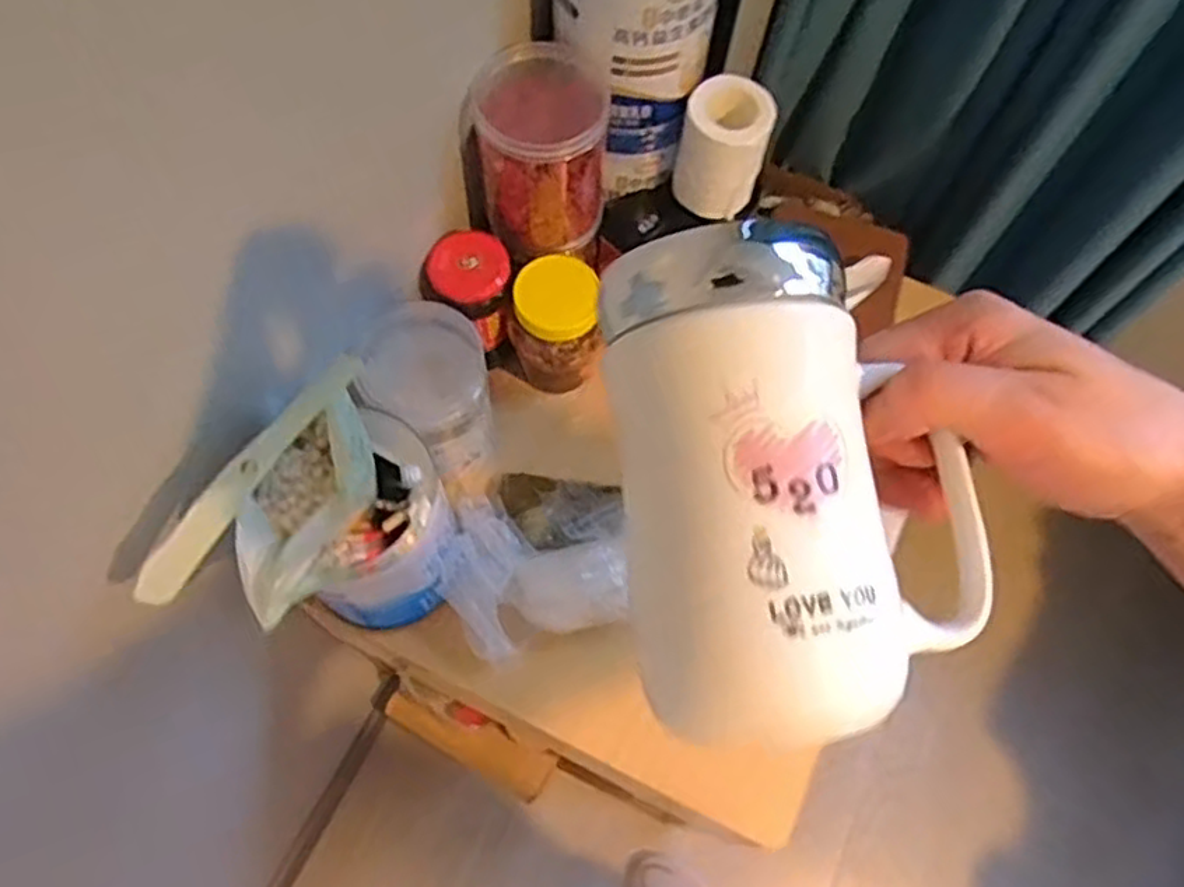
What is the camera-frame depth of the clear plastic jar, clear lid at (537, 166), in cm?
68.7
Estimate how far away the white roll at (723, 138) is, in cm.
71.7
